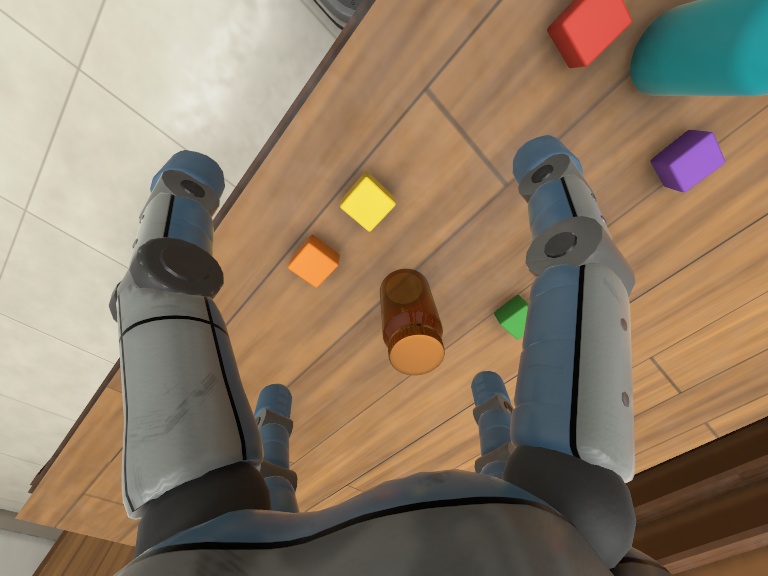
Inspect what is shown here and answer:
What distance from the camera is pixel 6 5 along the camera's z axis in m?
0.883

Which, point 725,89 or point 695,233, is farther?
point 695,233

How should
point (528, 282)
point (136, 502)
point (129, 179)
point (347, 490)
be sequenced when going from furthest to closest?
point (129, 179)
point (347, 490)
point (528, 282)
point (136, 502)

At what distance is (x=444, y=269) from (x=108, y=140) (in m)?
1.301

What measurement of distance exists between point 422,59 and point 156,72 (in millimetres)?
1106

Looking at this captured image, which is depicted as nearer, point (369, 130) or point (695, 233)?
point (369, 130)

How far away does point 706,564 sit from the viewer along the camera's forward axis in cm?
129.0

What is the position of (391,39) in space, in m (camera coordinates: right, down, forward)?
(0.007, -0.230, 0.290)

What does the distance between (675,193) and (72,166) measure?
165.5 cm

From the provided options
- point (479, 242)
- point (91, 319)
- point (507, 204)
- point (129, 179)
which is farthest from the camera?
point (91, 319)

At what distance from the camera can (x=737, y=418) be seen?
2.082 feet

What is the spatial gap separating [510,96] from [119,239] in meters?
1.512

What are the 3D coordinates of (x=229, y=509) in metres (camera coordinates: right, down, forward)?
(-0.020, 0.028, 0.040)

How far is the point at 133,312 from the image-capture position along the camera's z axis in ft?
0.169

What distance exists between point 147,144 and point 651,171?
1.383 m

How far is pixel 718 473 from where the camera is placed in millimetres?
1407

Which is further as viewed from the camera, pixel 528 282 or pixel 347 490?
pixel 347 490

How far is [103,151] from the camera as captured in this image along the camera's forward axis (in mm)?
1087

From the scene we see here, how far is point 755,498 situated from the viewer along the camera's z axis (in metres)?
1.294

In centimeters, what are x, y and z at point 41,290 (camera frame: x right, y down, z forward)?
(-148.4, 1.1, 135.9)

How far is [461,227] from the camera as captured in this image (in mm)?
391

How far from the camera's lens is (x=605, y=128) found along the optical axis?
33.8 centimetres

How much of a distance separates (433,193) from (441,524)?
1.206ft
